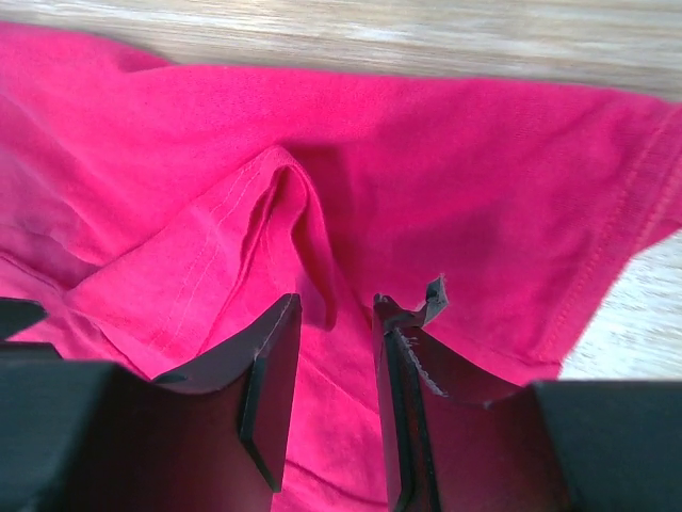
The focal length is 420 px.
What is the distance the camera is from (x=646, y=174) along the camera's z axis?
107mm

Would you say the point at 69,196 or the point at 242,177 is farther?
the point at 69,196

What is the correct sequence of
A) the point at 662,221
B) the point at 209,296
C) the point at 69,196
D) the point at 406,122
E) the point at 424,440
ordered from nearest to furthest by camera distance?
1. the point at 424,440
2. the point at 662,221
3. the point at 406,122
4. the point at 209,296
5. the point at 69,196

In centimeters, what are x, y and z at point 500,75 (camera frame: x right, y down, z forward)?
(5.1, -5.8, 13.4)

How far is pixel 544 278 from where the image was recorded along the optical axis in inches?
5.19

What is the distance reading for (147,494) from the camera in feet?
0.142

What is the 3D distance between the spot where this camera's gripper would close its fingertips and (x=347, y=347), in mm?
24

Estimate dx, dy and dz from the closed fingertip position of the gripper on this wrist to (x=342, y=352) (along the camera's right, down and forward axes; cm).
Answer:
(0.3, 2.1, 1.8)

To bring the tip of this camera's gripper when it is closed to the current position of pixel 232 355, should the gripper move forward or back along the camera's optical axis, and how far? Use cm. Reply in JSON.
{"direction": "back", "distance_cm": 6.2}

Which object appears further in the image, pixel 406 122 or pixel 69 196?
pixel 69 196

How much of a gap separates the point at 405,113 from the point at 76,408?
0.410 ft

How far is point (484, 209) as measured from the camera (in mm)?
134

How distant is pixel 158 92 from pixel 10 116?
0.354 ft

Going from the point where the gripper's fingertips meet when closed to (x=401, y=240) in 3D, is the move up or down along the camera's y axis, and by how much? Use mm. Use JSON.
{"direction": "up", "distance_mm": 23}

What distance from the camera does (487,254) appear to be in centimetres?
13.7

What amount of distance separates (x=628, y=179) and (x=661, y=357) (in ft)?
0.227

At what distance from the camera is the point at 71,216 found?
0.215 metres

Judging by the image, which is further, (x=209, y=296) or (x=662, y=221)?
(x=209, y=296)

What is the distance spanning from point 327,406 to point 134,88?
154 mm

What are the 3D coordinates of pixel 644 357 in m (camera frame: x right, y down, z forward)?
(0.103, 0.035, 0.140)

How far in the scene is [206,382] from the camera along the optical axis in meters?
0.070

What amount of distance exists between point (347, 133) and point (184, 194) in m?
0.079

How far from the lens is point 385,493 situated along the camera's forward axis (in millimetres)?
174

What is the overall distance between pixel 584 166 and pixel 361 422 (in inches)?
5.03

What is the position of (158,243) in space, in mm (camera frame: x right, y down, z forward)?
(-82, -5, 185)

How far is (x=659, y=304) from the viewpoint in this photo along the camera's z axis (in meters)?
0.134

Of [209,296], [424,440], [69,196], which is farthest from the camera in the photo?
[69,196]
